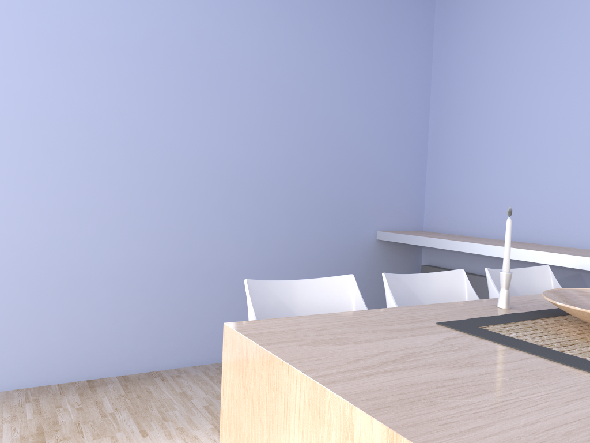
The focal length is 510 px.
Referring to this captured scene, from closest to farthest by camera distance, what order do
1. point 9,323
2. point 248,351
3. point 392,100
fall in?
point 248,351, point 9,323, point 392,100

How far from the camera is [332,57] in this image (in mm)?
3506

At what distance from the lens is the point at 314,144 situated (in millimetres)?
3481

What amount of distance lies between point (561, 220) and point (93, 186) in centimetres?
270

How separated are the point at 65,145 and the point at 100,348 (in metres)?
1.14

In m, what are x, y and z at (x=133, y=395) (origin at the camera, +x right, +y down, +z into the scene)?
(-0.84, 0.91, 2.67)

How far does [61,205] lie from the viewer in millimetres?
2731

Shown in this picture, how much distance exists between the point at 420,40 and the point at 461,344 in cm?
315

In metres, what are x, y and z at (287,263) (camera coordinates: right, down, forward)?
(-0.05, 0.28, 3.44)

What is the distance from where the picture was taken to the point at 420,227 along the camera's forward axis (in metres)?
4.00

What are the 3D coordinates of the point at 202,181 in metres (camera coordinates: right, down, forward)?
(-0.56, -0.24, 3.11)

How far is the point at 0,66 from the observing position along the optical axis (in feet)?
8.39

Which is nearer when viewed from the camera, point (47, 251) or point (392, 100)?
point (47, 251)

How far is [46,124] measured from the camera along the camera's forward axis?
105 inches

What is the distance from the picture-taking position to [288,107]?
11.0ft

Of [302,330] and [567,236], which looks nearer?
[302,330]

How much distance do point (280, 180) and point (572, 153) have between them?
5.77ft

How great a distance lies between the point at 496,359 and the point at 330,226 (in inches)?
96.4

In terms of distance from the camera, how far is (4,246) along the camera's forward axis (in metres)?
2.61

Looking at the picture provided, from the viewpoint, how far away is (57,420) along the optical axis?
7.68ft

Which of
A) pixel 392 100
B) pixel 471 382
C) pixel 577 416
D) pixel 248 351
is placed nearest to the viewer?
pixel 577 416

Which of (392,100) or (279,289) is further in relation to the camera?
(392,100)

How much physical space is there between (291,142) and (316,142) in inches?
7.6
